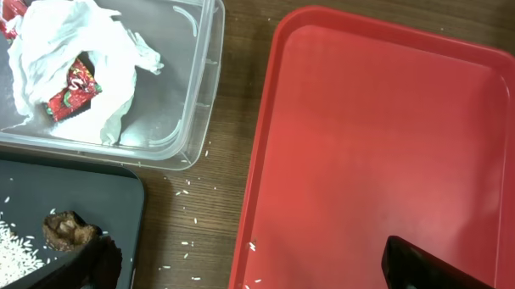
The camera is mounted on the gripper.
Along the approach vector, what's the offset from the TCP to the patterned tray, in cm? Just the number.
not visible
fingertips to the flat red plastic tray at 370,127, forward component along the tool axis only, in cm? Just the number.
20.9
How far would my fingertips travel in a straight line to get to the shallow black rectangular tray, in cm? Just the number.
20.6
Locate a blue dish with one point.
no blue dish in view
